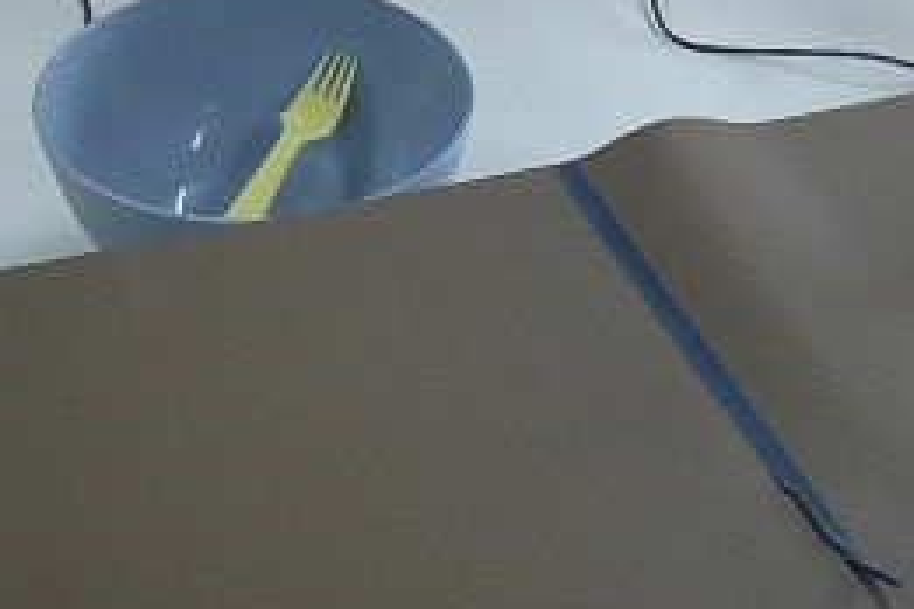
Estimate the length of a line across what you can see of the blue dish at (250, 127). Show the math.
Real size ≈ 19.5 cm
Opposite edges: (40, 143), (459, 56)
Size in the image = sqrt((459 - 40)^2 + (143 - 56)^2) = 428 px
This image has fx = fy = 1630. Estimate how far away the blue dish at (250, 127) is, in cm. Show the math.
Distance = focal length * real size / size in the image = 1630 * 19.5 / 428 = 74.3 cm
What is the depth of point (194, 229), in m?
0.643
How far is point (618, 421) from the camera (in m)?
0.563
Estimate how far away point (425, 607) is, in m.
0.505
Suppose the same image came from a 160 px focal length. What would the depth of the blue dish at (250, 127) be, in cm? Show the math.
Distance = focal length * real size / size in the image = 160 * 19.5 / 428 = 7.3 cm
